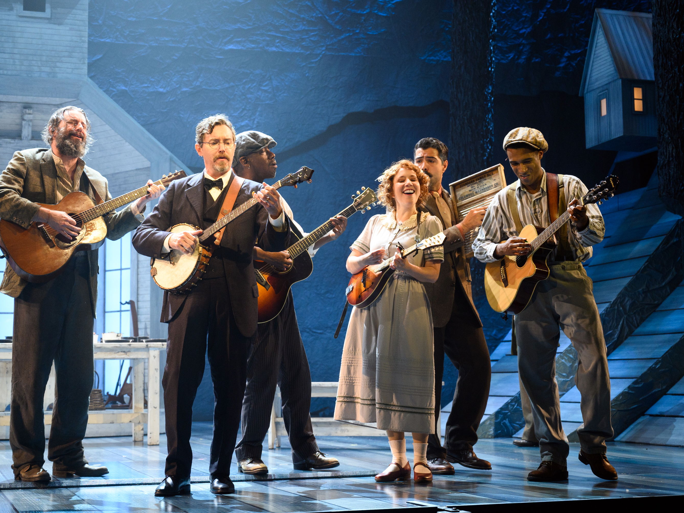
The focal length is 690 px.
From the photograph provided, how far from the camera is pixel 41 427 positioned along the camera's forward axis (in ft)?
11.1

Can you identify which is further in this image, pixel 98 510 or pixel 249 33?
pixel 249 33

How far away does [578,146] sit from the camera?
391 inches

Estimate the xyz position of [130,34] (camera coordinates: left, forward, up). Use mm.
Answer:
(2651, 8567, 2789)

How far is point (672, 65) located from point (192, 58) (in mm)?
5659

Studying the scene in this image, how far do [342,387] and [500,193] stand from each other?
1304 millimetres

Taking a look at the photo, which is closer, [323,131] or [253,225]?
[253,225]

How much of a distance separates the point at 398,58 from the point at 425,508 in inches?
317

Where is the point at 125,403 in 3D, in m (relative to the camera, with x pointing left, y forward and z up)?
(2.72, 8.59, -1.85)

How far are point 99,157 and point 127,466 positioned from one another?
6.44 metres

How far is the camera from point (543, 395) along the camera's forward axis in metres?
3.31

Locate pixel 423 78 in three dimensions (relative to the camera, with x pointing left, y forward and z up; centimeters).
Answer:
(-114, 966, 250)

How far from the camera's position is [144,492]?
297 centimetres

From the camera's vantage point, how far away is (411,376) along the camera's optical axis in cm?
312

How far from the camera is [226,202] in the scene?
122 inches

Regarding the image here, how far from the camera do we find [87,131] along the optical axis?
12.3 ft

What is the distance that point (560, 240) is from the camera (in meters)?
3.36

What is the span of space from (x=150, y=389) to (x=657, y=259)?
4912mm

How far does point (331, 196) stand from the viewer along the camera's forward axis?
9.27 m

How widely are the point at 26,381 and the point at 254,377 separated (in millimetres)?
1141

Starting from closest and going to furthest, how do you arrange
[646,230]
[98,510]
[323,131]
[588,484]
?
[98,510] < [588,484] < [646,230] < [323,131]

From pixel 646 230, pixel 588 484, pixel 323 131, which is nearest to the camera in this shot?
pixel 588 484
